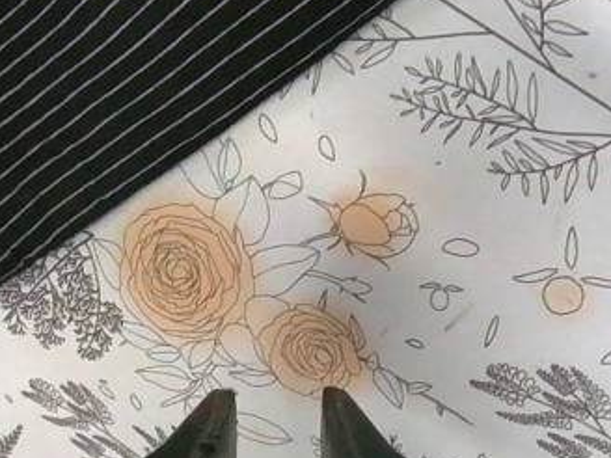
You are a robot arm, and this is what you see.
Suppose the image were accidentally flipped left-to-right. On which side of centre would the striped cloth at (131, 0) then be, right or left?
Right.
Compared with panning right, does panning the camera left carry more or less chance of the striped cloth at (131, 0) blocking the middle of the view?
More.
